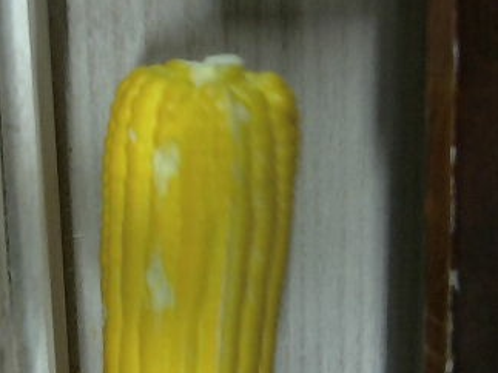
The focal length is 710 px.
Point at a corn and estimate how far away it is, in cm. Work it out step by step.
Position in the image: (202, 133)
Edge pixels: (102, 288), (279, 293)
Size in pixels = sqrt((279 - 102)^2 + (293 - 288)^2) = 177 px
Physical size: about 4.8 cm
Distance = focal length * physical size / size in pixels = 710 * 4.8 / 177 = 19.3 cm
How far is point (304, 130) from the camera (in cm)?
22.2
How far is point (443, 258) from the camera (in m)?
0.141
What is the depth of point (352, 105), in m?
0.220
